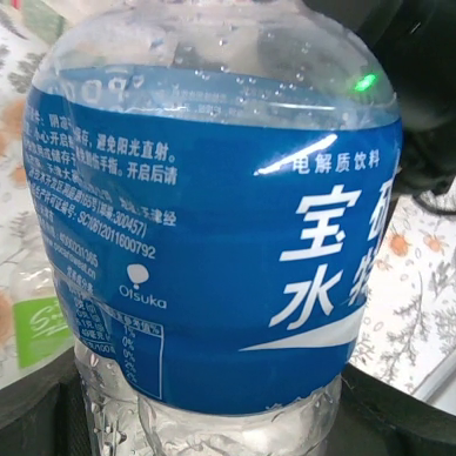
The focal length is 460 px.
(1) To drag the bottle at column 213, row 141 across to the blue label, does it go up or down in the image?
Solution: down
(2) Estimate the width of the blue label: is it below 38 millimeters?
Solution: no
